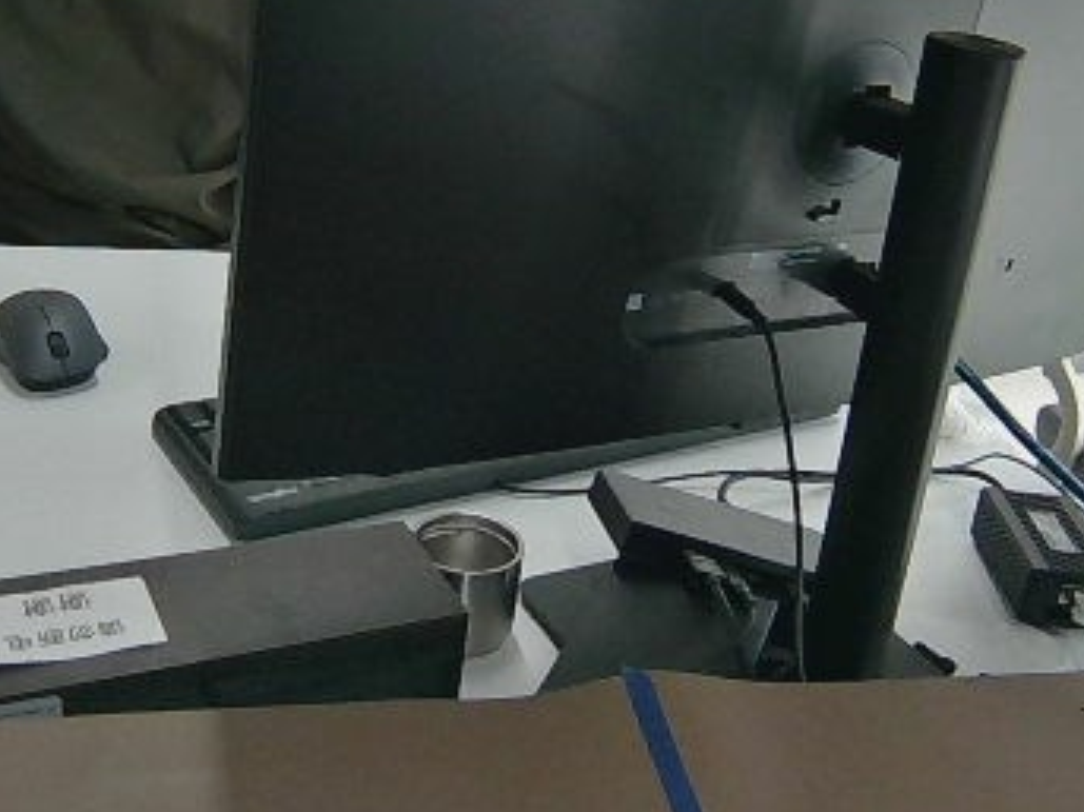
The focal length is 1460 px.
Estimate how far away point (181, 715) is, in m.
0.502
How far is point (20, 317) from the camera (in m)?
0.939
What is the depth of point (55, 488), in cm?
81.9
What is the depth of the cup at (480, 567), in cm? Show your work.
Actual size: about 6.7 cm
Opposite edges: (458, 513), (508, 636)
Apparent size = sqrt((508 - 458)^2 + (636 - 513)^2) = 133 px
Depth = focal length * actual size / apparent size = 1460 * 6.7 / 133 = 73.5 cm
